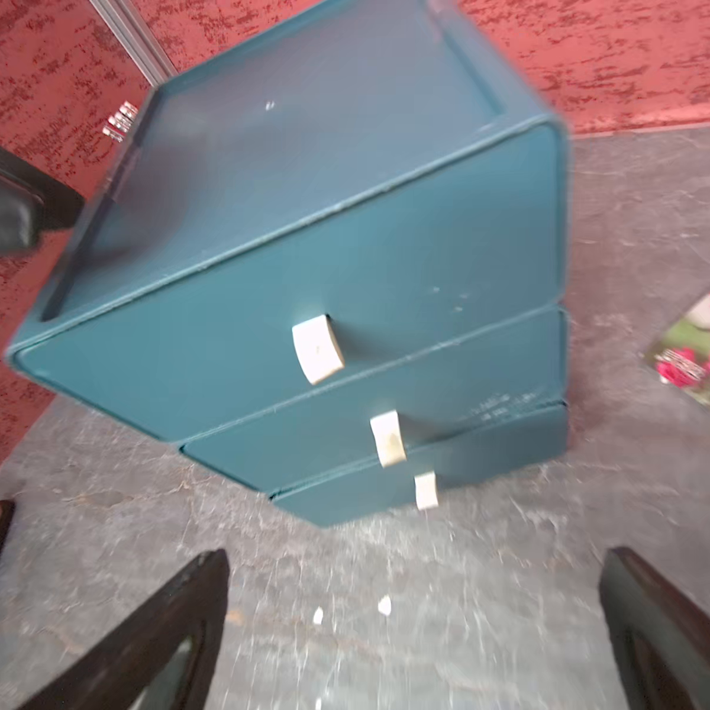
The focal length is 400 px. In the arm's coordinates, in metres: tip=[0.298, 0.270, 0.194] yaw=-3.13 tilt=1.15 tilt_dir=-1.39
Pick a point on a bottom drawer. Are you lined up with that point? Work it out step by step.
Bottom drawer: at (487, 452)
Spot straight below the gripper: (515, 635)
Gap right in the image ≈ 0.003 m
Gap up in the image ≈ 0.084 m
Image right, in the arm's axes = (cos(yaw), sin(yaw)) = (cos(-3.13), sin(-3.13)) = (-1.000, -0.012)
Image up, in the arm's axes = (-sin(yaw), cos(yaw)) = (0.012, -1.000)
Move = gap right × image right + gap up × image up = 0.003 × (-1.000, -0.012) + 0.084 × (0.012, -1.000) = (-0.002, -0.084) m
Goal = tip + move = (0.298, 0.270) + (-0.002, -0.084) = (0.296, 0.186) m
Distance to move = √((-0.002)² + (-0.084)²) = 0.084 m
Lined up (within 0.02 m)? 0.084 ≥ 0.02, so no
